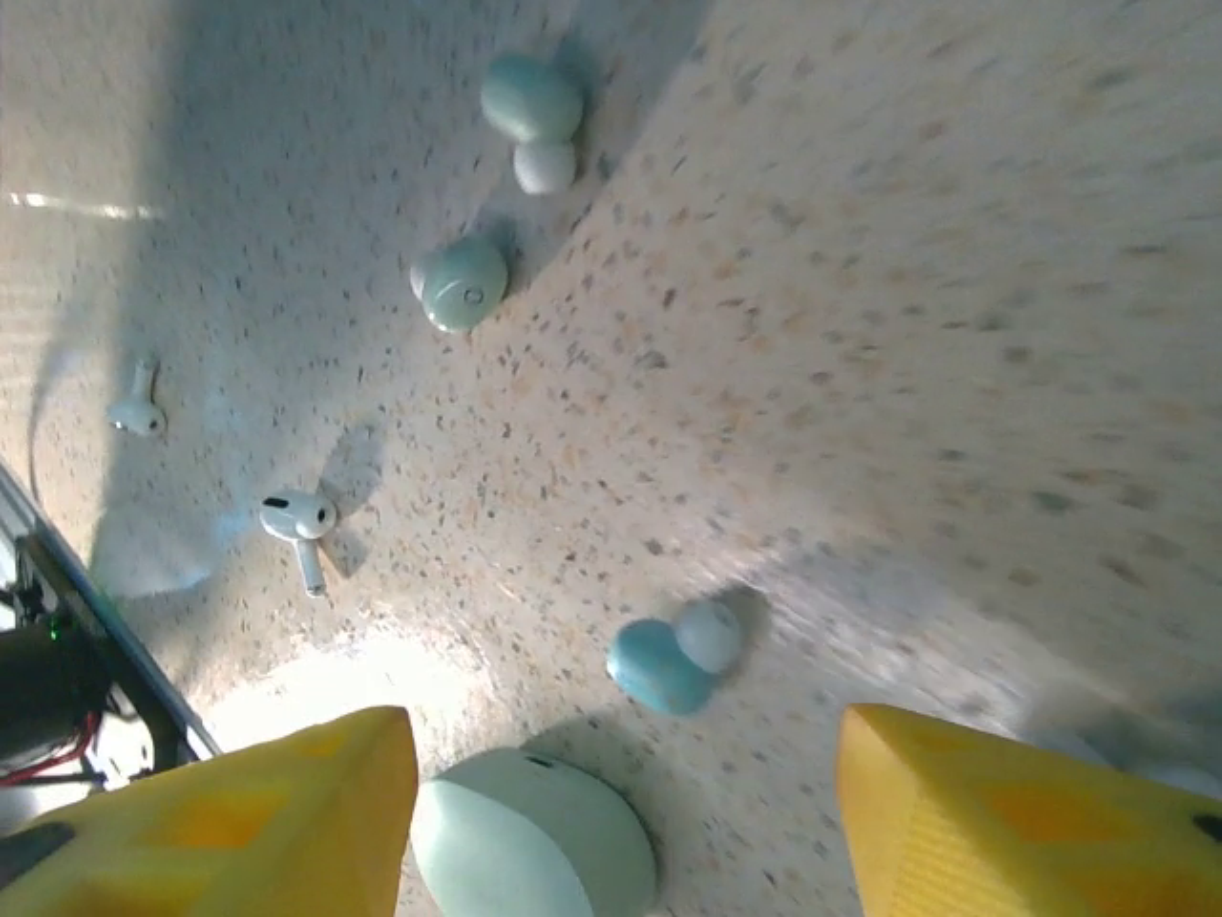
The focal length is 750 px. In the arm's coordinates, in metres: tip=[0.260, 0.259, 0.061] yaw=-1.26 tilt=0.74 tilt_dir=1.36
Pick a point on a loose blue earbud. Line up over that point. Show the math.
Loose blue earbud: pixel (663, 665)
Where the gripper would land: (798, 634)
Error right in the image ≈ -0.021 m
Error up in the image ≈ -0.008 m
Image right, in the arm's axes = (cos(yaw), sin(yaw)) = (cos(-1.26), sin(-1.26)) = (0.306, -0.952)
Image up, in the arm's axes = (-sin(yaw), cos(yaw)) = (0.952, 0.306)
Move = error right × image right + error up × image up = -0.021 × (0.306, -0.952) + (-0.008) × (0.952, 0.306) = (-0.014, 0.018) m
Target = tip + move = (0.260, 0.259) + (-0.014, 0.018) = (0.246, 0.277) m
Distance to move = √((-0.014)² + 0.018²) = 0.023 m
Already lined up (within 0.02 m)? 0.023 ≥ 0.02, so no
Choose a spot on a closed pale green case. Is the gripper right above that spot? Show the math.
Closed pale green case: pixel (537, 833)
Where the gripper would land: (798, 634)
Error right in the image ≈ -0.045 m
Error up in the image ≈ -0.044 m
Image right, in the arm's axes = (cos(yaw), sin(yaw)) = (cos(-1.26), sin(-1.26)) = (0.306, -0.952)
Image up, in the arm's axes = (-sin(yaw), cos(yaw)) = (0.952, 0.306)
Move = error right × image right + error up × image up = -0.045 × (0.306, -0.952) + (-0.044) × (0.952, 0.306) = (-0.056, 0.029) m
Target = tip + move = (0.260, 0.259) + (-0.056, 0.029) = (0.204, 0.288) m
Distance to move = √((-0.056)² + 0.029²) = 0.063 m
Lined up (within 0.02 m)? 0.063 ≥ 0.02, so no
